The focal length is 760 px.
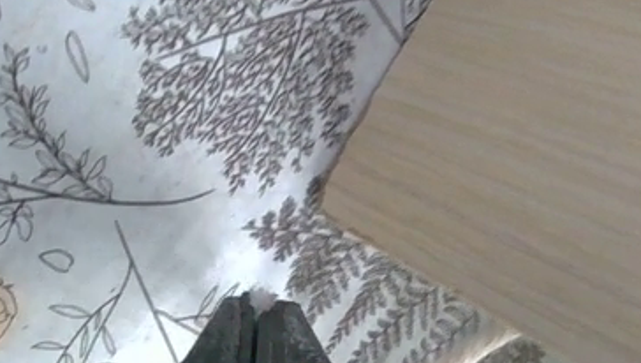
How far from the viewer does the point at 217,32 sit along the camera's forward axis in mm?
149

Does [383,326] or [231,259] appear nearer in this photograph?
[231,259]

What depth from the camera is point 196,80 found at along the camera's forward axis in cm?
14.9

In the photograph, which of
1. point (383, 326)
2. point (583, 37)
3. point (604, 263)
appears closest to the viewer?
point (604, 263)

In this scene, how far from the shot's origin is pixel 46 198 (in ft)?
0.448

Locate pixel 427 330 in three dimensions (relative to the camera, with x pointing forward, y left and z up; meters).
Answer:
(0.225, -0.031, -0.044)

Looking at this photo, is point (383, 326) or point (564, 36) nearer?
point (564, 36)

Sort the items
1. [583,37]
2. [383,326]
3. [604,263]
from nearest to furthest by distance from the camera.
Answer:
[604,263] → [583,37] → [383,326]

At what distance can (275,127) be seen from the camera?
165 mm

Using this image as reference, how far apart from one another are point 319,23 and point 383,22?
0.018 metres

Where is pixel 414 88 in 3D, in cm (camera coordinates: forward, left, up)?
(17.3, -2.1, 2.1)

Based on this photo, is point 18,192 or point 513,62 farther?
point 513,62

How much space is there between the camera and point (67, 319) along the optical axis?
147 mm

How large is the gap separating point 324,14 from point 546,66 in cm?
4.7

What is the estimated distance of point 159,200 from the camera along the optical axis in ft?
0.499

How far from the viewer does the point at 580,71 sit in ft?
0.495

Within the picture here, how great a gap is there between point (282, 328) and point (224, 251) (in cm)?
5.1

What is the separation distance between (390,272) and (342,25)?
71 mm

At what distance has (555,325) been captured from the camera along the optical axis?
0.430 feet

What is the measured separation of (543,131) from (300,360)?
7.4 cm

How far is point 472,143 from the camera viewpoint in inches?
6.24

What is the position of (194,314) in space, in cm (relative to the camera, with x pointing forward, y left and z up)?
(16.7, 2.8, -3.0)

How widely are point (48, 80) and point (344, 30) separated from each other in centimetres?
6.6
